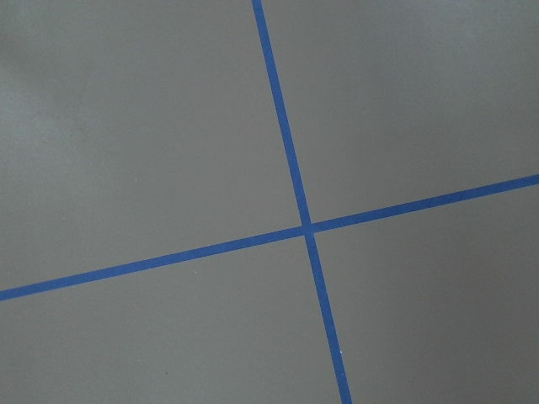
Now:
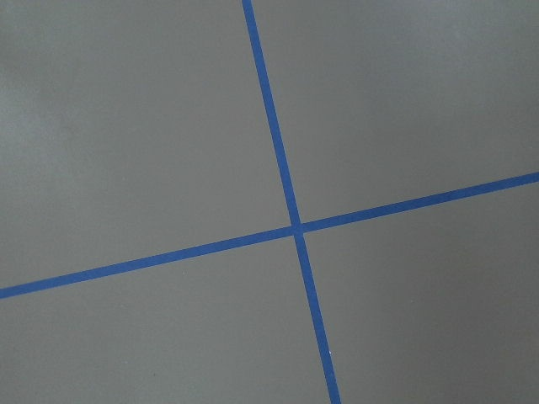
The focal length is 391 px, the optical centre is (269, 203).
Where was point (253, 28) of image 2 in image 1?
[264, 28]
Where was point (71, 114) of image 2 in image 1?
[84, 115]
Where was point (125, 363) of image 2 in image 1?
[138, 361]
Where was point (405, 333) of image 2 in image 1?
[416, 333]
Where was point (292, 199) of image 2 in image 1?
[303, 199]
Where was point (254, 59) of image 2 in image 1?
[265, 59]
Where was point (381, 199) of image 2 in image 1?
[392, 199]
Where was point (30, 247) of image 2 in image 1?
[45, 246]
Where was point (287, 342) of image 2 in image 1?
[298, 342]
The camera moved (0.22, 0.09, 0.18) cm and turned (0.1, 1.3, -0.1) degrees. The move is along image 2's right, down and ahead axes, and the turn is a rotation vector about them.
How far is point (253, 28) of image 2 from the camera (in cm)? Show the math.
Same point in image 1: (264, 28)
Lens distortion: small
Corrected for the turn = (264, 28) rotated by (-0.1, -1.3, 0.1) degrees = (255, 29)
Shift in x = 255 − 253 = 2 px, too small to triangulate
Estimated depth ≈ 43.6 cm
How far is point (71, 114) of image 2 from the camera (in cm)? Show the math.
Same point in image 1: (84, 115)
Lens distortion: small
Corrected for the turn = (84, 115) rotated by (-0.1, -1.3, 0.1) degrees = (73, 114)
Shift in x = 73 − 71 = 2 px, too small to triangulate
Estimated depth ≈ 43.1 cm
